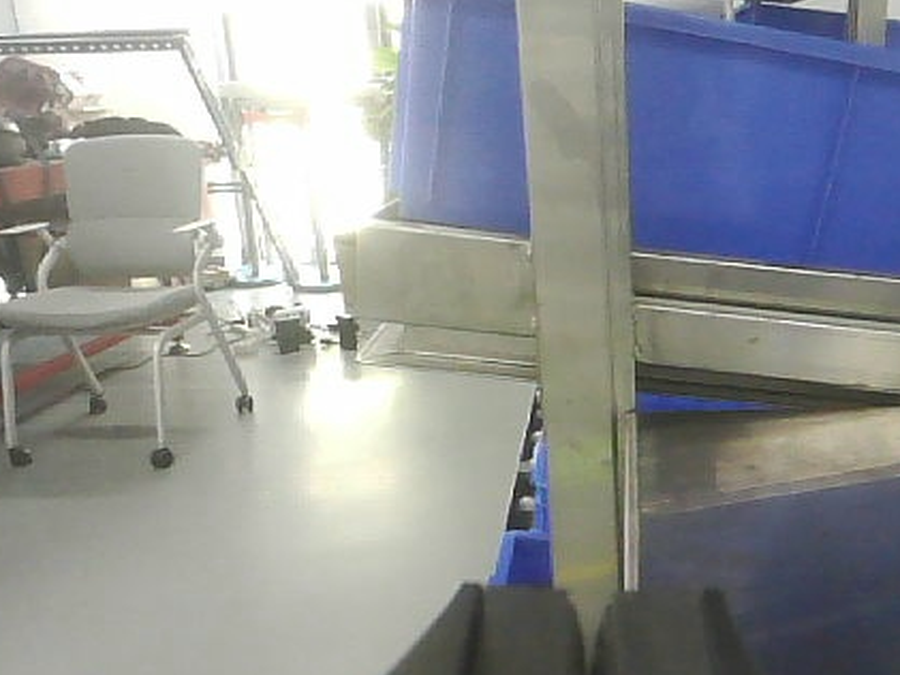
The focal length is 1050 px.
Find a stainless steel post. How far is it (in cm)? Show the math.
Location: (571, 35)
Edges: (535, 287), (629, 284)
Span in pixels = √((629 - 535)² + (287 - 284)²) = 94 px
Real span ≈ 6.0 cm
Depth = focal length · real span / span in pixels = 1050 · 6.0 / 94 = 67.0 cm
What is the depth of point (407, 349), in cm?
76.2
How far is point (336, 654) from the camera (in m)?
1.775
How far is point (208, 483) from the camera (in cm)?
259.2
